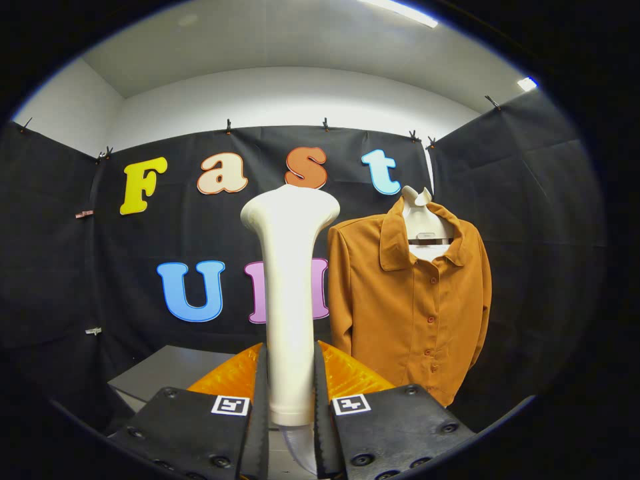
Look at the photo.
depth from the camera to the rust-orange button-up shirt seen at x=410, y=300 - 41.2 centimetres
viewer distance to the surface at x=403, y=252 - 40.8 centimetres
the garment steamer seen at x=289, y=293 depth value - 12.9 centimetres
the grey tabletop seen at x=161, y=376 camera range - 31.8 centimetres
